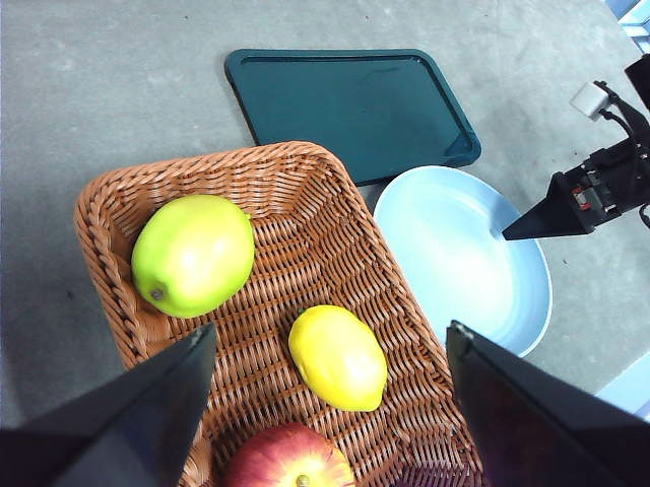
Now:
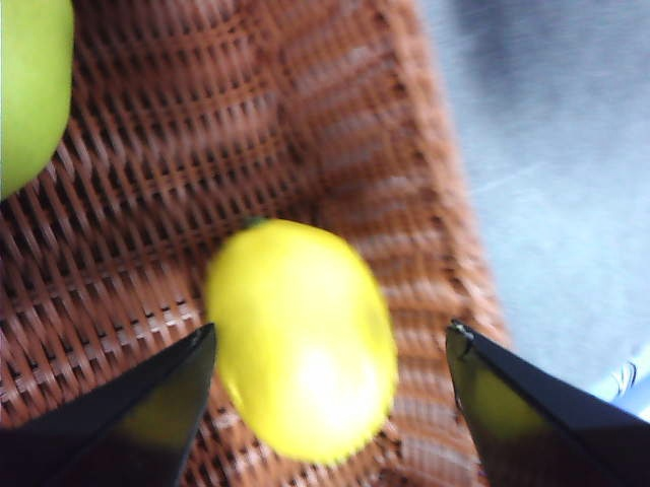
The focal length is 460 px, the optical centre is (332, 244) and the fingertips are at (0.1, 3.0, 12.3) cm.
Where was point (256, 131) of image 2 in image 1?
[311, 278]
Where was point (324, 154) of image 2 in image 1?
[343, 282]
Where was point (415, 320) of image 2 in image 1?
[402, 355]
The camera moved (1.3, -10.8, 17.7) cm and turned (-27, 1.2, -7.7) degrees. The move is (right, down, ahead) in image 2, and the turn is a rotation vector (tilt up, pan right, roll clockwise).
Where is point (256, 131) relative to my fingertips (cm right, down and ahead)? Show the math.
Same point in image 1: (311, 278)
Lens distortion: small
Without the rotation = (311, 278) rotated by (27, -1.2, 7.7) degrees = (310, 47)
Disparity in y = 47 - 131 = -84 px
Pixels from centre = 47 - 244 = -197 px
Depth = (focal length * move down - pixels from centre * move ahead) / disparity = (460 * (-10.8) - (-197) * 17.7) / (-84) = (-4968 - (-3486.9)) / (-84) = -1481.1 / (-84) = 17.6 cm
Right of the camera = (x - centre x) * depth / focal length = (256 - 332) * 17.6 / 460 = -2.9 cm
Down from the camera = (y - centre y) * depth / focal length = (131 - 244) * 17.6 / 460 = -4.3 cm
Offset = (right, down, depth) - fingertips = (-2.9, -4.3, 17.6) - (0.1, 3.0, 12.3) = (-3.0, -7.3, 5.3) cm
If I closed now, would that point be between the fingertips? no
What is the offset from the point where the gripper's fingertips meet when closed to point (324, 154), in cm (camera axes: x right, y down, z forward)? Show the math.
Same point in image 1: (343, 282)
Lens distortion: small
Without the rotation = (343, 282) rotated by (27, -1.2, 7.7) degrees = (344, 57)
Disparity in y = 57 - 154 = -97 px
Pixels from centre = 57 - 244 = -187 px
Depth = (focal length * move down - pixels from centre * move ahead) / disparity = (460 * (-10.8) - (-187) * 17.7) / (-97) = (-4968 - (-3309.9)) / (-97) = -1658.1 / (-97) = 17.1 cm
Right of the camera = (x - centre x) * depth / focal length = (324 - 332) * 17.1 / 460 = -0.3 cm
Down from the camera = (y - centre y) * depth / focal length = (154 - 244) * 17.1 / 460 = -3.3 cm
Offset = (right, down, depth) - fingertips = (-0.3, -3.3, 17.1) - (0.1, 3.0, 12.3) = (-0.4, -6.3, 4.8) cm
If I closed now, would that point be between the fingertips? no
